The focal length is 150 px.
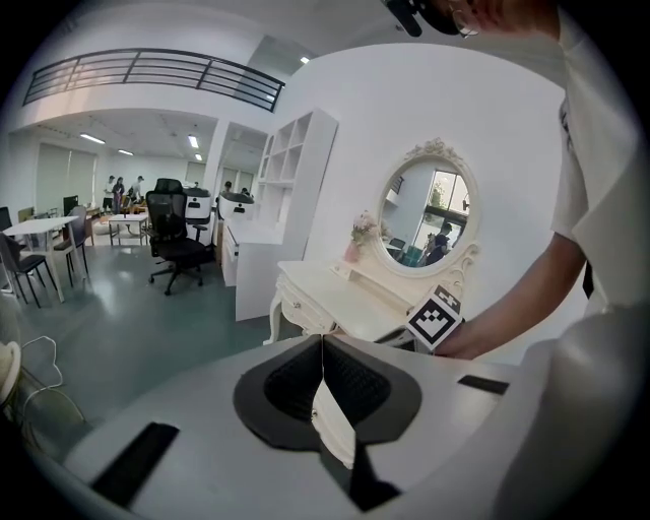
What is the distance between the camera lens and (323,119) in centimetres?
100.0

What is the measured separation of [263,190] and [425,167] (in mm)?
1701

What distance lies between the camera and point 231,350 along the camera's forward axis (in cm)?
100.9

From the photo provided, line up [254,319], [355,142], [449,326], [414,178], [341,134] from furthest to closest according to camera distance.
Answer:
[254,319], [341,134], [355,142], [414,178], [449,326]

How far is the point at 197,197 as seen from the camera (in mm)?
1712

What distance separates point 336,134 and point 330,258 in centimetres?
108.9

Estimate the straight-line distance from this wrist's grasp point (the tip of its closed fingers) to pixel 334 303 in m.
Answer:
0.534

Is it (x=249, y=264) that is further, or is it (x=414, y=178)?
(x=249, y=264)

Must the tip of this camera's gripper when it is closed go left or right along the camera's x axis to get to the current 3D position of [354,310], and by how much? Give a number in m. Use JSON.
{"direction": "right", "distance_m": 0.132}

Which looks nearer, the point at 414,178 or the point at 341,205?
the point at 414,178

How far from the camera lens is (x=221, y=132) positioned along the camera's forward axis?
201.4cm

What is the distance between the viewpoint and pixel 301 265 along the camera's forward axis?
91.5 cm

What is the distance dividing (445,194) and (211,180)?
3.307 m

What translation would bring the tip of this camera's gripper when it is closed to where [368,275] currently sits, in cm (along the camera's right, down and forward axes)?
(23.5, 2.7, 66.1)

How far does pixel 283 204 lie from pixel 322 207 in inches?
28.97

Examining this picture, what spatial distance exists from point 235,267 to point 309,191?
1.214m

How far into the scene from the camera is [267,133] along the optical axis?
2.562m

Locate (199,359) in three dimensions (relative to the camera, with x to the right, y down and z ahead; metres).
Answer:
(-0.900, 0.734, 0.842)

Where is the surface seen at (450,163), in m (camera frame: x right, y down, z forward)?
(0.603, -0.455, 0.517)

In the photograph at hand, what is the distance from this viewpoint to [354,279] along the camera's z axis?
871 mm

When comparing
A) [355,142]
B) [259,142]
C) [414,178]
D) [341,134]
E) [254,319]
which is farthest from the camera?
[259,142]

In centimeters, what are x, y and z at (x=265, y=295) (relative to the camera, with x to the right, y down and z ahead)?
(-52.2, 32.8, 138.0)

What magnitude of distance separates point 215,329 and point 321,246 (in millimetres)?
1193

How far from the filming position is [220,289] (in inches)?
64.46

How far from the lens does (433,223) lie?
64.3cm

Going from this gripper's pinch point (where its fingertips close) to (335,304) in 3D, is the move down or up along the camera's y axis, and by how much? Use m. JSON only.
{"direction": "down", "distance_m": 0.129}
